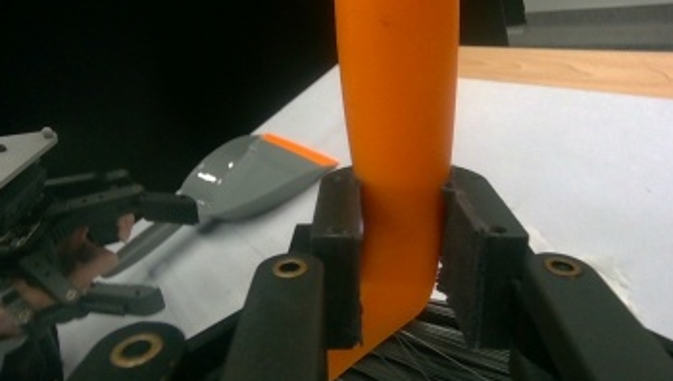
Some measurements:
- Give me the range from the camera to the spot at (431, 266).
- 10.4cm
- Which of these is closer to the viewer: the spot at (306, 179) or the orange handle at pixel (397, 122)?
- the orange handle at pixel (397, 122)
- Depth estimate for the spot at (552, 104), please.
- 36.9cm
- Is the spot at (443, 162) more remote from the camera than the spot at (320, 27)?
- no
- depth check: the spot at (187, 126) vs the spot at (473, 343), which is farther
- the spot at (187, 126)
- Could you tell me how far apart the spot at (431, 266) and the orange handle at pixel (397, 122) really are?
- 4.0cm
